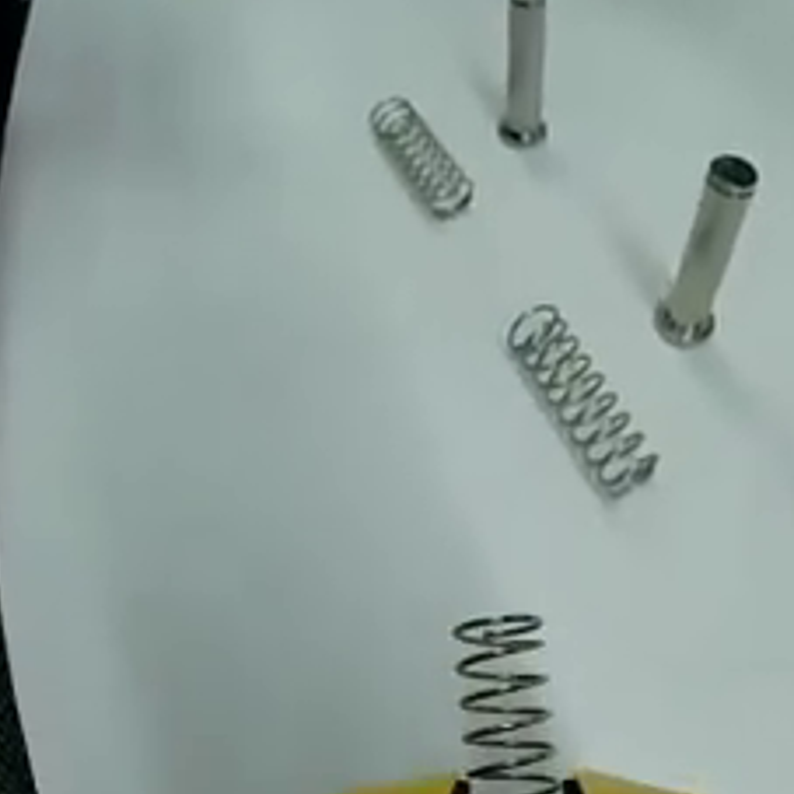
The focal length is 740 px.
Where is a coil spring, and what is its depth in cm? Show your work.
Position in the image: (512, 753)
Opposite edges: (469, 767), (553, 759)
Size in pixels = sqrt((553 - 469)**2 + (767 - 759)**2) = 84 px
True size ~ 1.8 cm
Distance = focal length * true size / size in pixels = 740 * 1.8 / 84 = 15.9 cm
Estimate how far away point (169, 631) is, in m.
0.16
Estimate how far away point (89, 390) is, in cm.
19.5
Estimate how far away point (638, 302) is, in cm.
20.6
